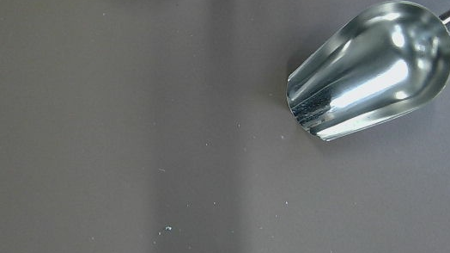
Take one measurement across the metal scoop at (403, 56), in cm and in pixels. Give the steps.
True size ≈ 9.4 cm
Endpoints: (384, 3), (422, 104)
Size in the image = √((422 - 384)² + (104 - 3)²) = 108 px
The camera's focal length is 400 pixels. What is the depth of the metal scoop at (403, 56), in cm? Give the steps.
Depth = focal length · true size / size in the image = 400 · 9.4 / 108 = 34.8 cm
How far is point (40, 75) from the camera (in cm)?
41.5
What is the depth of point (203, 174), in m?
0.392
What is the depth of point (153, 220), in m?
0.394
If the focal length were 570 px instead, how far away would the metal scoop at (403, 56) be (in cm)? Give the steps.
Depth = focal length · true size / size in the image = 570 · 9.4 / 108 = 49.6 cm
